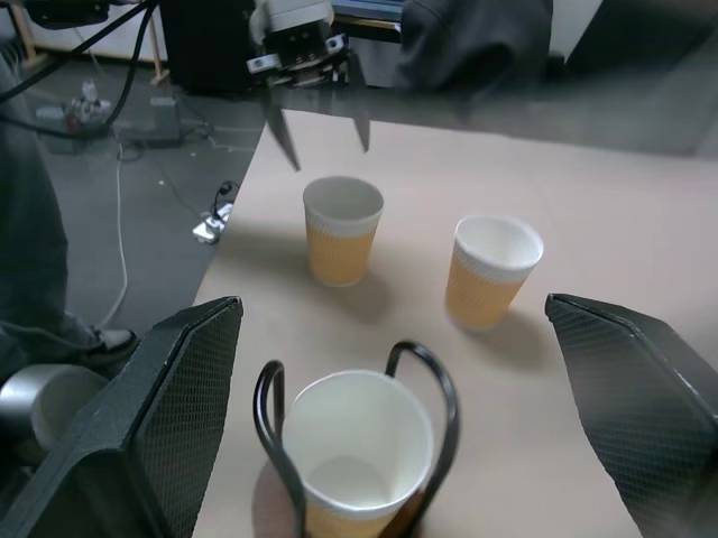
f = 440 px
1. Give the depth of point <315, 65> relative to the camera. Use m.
Approximately 0.347m.
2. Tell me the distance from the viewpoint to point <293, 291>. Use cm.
It's roughly 40.4cm from the lens.
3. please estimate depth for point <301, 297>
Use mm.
It's about 400mm away.
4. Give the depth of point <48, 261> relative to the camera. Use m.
Roughly 0.913m from the viewpoint.
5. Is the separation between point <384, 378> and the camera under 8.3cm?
No.
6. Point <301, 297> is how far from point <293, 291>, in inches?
Somewhere around 0.4in.
